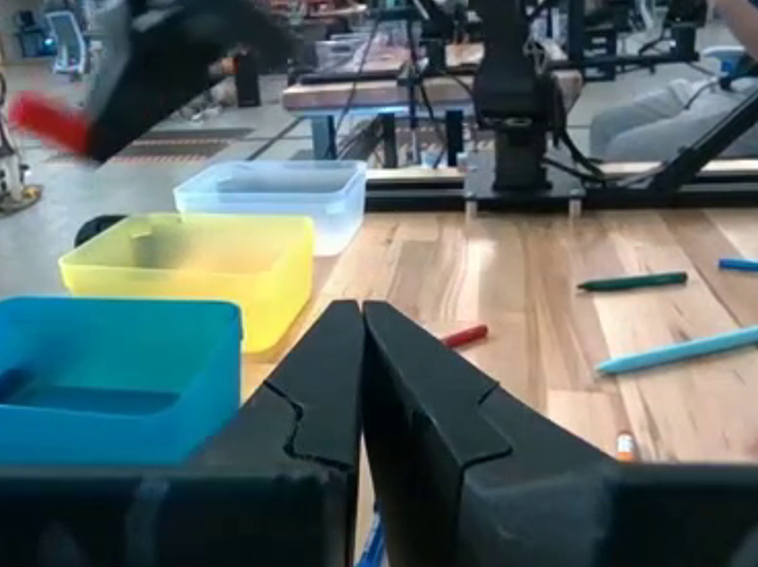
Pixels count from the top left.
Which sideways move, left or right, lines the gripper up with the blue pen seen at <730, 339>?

right

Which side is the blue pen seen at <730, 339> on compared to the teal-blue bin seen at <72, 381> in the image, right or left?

right

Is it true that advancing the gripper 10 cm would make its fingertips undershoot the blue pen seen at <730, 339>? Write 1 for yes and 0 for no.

1

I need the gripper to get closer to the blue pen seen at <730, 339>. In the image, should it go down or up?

down

